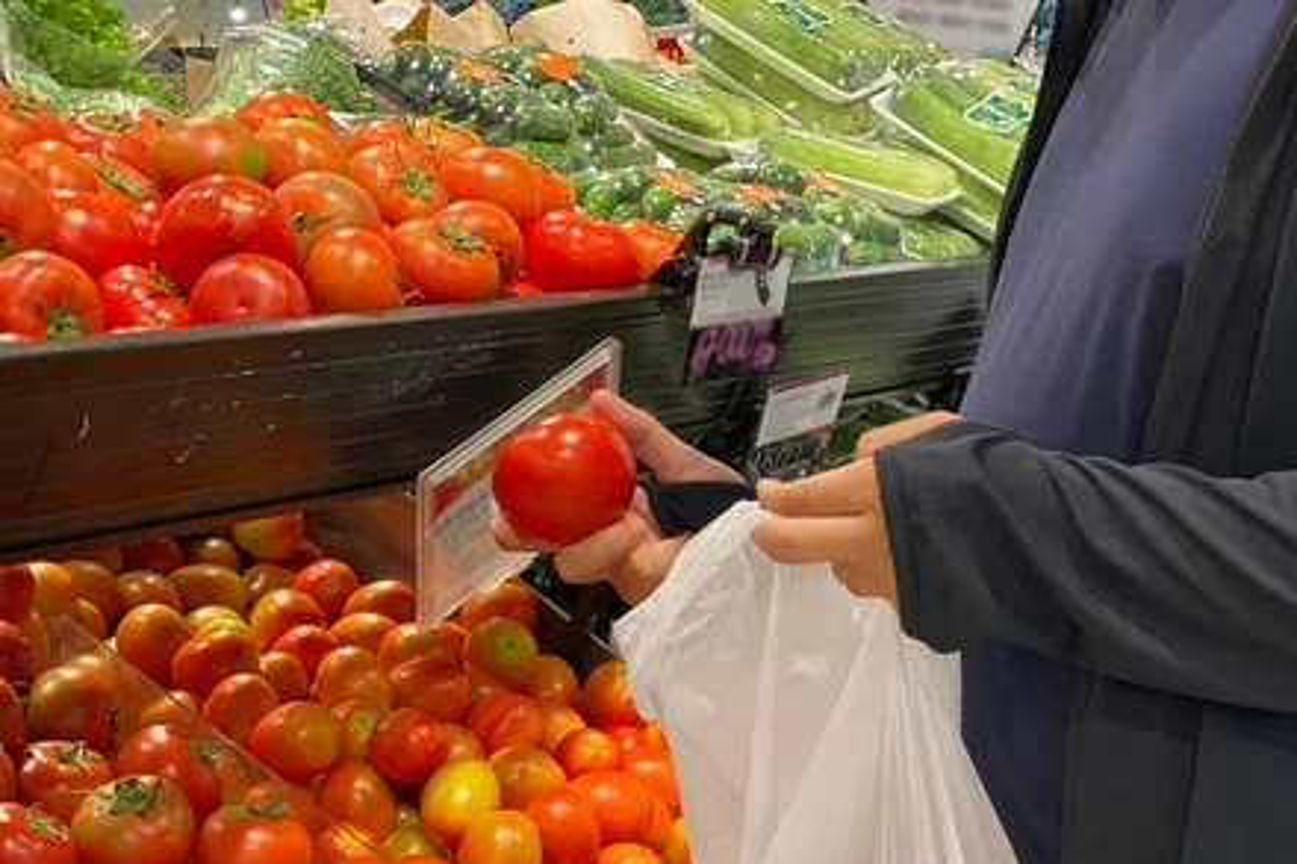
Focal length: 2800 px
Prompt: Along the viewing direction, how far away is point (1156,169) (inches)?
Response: The depth is 48.4 inches.

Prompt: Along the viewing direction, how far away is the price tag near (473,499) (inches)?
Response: The depth is 60.2 inches.

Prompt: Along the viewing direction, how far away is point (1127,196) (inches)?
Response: The depth is 48.7 inches.

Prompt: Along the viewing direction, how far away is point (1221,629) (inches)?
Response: The depth is 46.0 inches.

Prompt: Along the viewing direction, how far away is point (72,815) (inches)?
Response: The depth is 64.4 inches.

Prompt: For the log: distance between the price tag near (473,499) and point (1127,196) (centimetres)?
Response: It comes to 45.6 centimetres.

